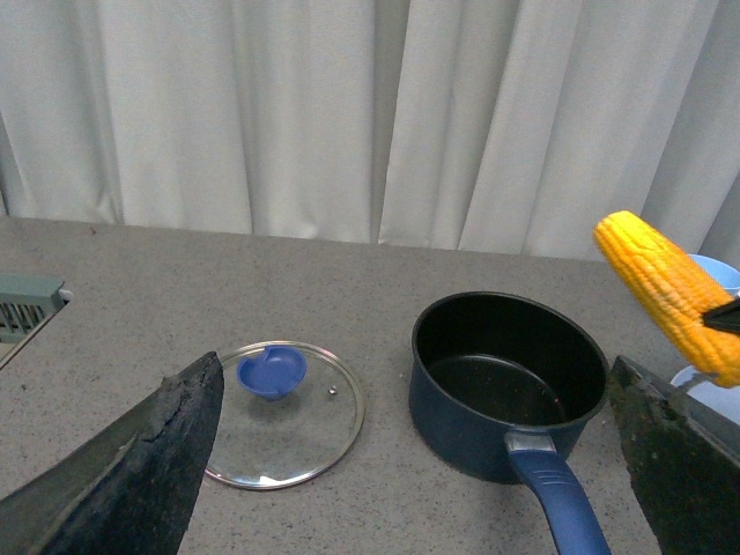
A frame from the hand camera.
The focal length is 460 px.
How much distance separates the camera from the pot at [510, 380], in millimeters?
I'd say 480 mm.
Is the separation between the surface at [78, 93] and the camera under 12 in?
Nope.
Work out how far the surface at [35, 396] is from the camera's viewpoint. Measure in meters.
It's roughly 0.438 m from the lens.
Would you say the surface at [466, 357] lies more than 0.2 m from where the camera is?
Yep.
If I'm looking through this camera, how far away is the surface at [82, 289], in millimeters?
I'd say 584 mm.
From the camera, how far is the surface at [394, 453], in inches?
Maybe 16.0 in.
